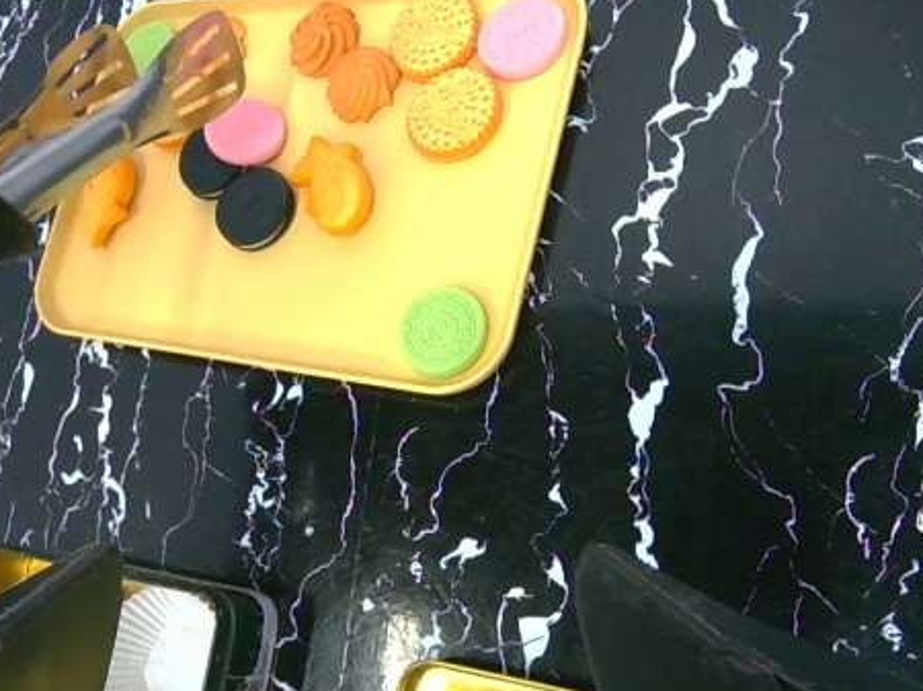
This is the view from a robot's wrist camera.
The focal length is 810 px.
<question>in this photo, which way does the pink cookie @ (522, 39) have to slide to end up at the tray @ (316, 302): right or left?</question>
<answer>Left</answer>
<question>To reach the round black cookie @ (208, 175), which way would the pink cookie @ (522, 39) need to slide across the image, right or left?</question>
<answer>Left</answer>
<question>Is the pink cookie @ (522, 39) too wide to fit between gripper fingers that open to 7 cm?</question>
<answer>No</answer>
